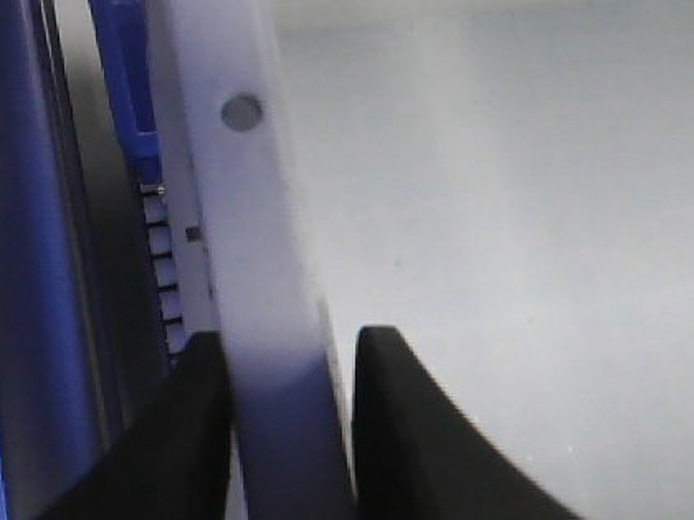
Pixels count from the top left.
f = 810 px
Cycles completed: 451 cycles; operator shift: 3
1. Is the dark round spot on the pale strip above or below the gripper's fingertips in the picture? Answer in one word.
Above
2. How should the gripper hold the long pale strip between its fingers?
Gently, from both sides
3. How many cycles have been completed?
451 cycles
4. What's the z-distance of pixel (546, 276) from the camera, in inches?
13.4 in
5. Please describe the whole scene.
Two dark gripper fingers reach up from the bottom of the view, on either side of a long pale strip with a dark round spot on it. Blue parts and a row of small pale segments are on the left. A plain, pale grey-white surface fills most of the right side.
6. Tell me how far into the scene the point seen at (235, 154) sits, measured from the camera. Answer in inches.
4.3 in
